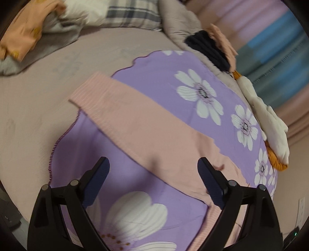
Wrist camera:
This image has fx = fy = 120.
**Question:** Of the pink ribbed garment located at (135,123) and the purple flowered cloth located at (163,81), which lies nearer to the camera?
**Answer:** the pink ribbed garment

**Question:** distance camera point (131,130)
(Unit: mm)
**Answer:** ~189 mm

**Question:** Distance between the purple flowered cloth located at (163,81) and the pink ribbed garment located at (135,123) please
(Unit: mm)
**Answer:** ~164 mm

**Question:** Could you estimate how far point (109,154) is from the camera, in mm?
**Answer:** ~154 mm

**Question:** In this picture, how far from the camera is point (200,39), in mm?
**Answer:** ~440 mm

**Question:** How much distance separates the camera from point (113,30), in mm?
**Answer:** ~303 mm

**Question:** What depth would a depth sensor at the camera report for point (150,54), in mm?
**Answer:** ~329 mm

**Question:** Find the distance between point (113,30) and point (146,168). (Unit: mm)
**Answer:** ~454 mm

